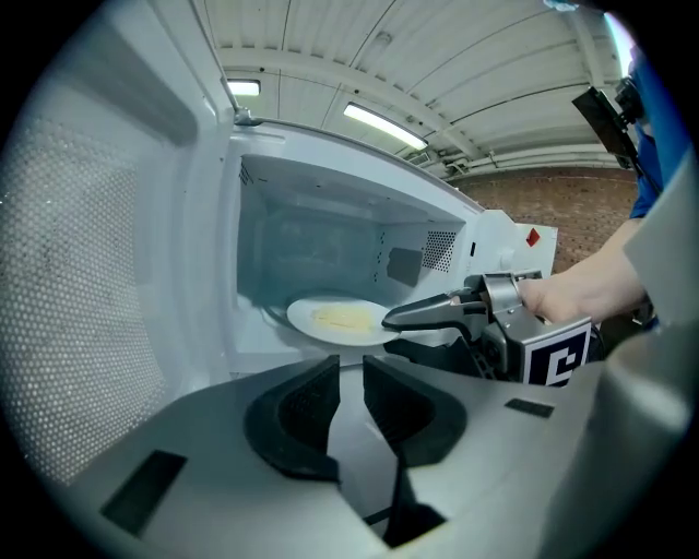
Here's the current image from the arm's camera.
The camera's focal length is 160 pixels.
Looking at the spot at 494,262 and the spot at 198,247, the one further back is the spot at 494,262.
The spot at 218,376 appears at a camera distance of 10.1 cm.
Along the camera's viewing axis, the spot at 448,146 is 204.2 cm out.
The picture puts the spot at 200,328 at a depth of 8.5 cm.
